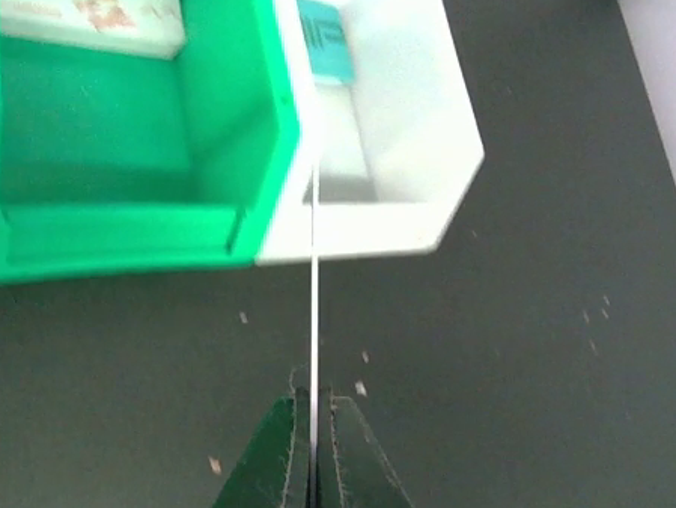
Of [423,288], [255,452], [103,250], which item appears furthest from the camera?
[423,288]

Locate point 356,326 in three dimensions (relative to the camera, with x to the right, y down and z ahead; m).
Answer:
(0.010, 0.040, 0.334)

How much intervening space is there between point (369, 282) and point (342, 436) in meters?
0.27

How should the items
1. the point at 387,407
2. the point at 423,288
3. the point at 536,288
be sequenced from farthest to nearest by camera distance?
the point at 536,288 > the point at 423,288 > the point at 387,407

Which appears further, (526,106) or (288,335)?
(526,106)

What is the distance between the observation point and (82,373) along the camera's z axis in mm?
238

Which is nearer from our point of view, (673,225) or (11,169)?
(11,169)

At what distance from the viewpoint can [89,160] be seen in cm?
25.9

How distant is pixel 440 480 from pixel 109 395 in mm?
195

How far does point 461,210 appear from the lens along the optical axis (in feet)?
1.37

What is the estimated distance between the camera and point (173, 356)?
26.4cm

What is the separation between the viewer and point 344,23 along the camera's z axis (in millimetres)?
380

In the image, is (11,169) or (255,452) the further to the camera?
(11,169)

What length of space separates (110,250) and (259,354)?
9.9 centimetres

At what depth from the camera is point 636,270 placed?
0.56 meters

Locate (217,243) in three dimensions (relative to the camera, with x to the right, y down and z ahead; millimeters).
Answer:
(-51, -5, 250)

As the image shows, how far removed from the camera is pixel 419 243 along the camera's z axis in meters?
0.34

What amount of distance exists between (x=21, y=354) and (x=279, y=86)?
0.15m

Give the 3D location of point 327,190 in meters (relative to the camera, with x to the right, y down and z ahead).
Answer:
(-0.006, -0.037, 0.343)

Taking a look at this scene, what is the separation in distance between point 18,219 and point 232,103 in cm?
10.6

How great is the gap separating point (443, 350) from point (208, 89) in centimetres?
21.0

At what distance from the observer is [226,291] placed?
0.29 m

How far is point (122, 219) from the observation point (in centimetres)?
21.8
